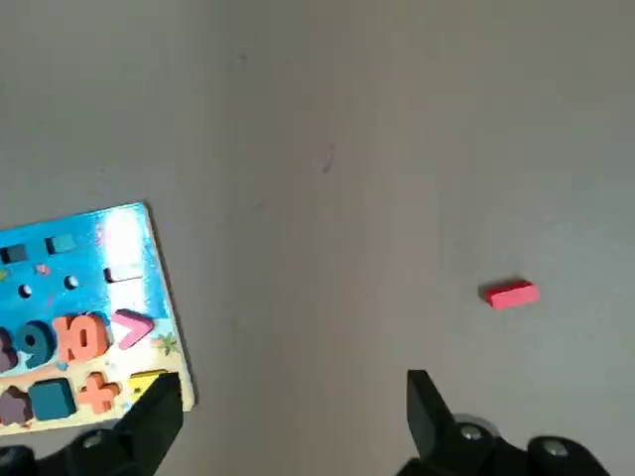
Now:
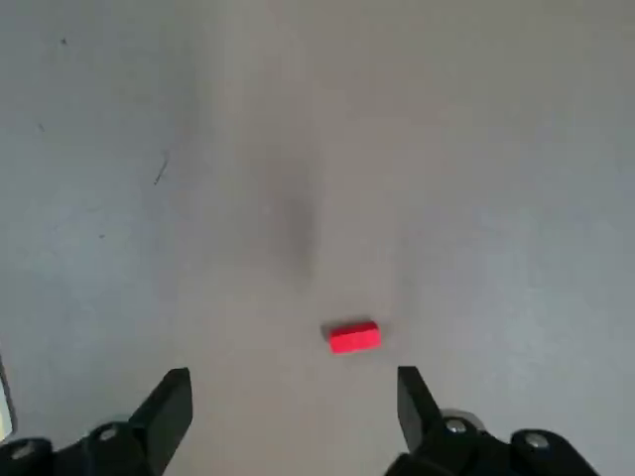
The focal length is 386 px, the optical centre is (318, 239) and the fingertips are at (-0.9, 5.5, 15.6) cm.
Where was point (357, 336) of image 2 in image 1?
[515, 293]
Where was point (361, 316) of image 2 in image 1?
[515, 277]
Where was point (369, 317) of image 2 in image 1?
[522, 278]
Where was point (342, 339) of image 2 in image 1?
[501, 296]
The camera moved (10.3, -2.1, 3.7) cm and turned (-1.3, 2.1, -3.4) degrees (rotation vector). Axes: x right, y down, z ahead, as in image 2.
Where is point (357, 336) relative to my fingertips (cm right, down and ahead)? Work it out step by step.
Match in image 1: (515, 293)
Lens distortion: small
Without the rotation = (515, 293) rotated by (1.3, -2.1, 3.4) degrees = (494, 294)
Parallax in x = 494 - 357 = 137 px
Pixels from centre = 494 - 318 = 176 px
Depth = (focal length * move right - pixels from centre * move ahead) / parallax = (386 * 10.3 - 176 * 3.7) / 137 = (3975.8 - 651.2) / 137 = 3324.6 / 137 = 24.3 cm
Right of the camera = (x - centre x) * depth / focal length = (357 - 318) * 24.3 / 386 = 2.5 cm
Down from the camera = (y - centre y) * depth / focal length = (336 - 239) * 24.3 / 386 = 6.1 cm
From the fingertips = (right, down, depth) - fingertips = (2.5, 6.1, 24.3) - (-0.9, 5.5, 15.6) = (3.4, 0.6, 8.7) cm
Is that point where the fingertips would close? no
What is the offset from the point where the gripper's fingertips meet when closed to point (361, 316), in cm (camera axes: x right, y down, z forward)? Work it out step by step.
Match in image 1: (515, 277)
Lens distortion: small
Without the rotation = (515, 277) rotated by (1.3, -2.1, 3.4) degrees = (495, 279)
Parallax in x = 495 - 361 = 134 px
Pixels from centre = 495 - 318 = 177 px
Depth = (focal length * move right - pixels from centre * move ahead) / parallax = (386 * 10.3 - 177 * 3.7) / 134 = (3975.8 - 654.9) / 134 = 3320.9 / 134 = 24.8 cm
Right of the camera = (x - centre x) * depth / focal length = (361 - 318) * 24.8 / 386 = 2.8 cm
Down from the camera = (y - centre y) * depth / focal length = (316 - 239) * 24.8 / 386 = 4.9 cm
From the fingertips = (right, down, depth) - fingertips = (2.8, 4.9, 24.8) - (-0.9, 5.5, 15.6) = (3.7, -0.6, 9.2) cm
Is that point where the fingertips would close? no
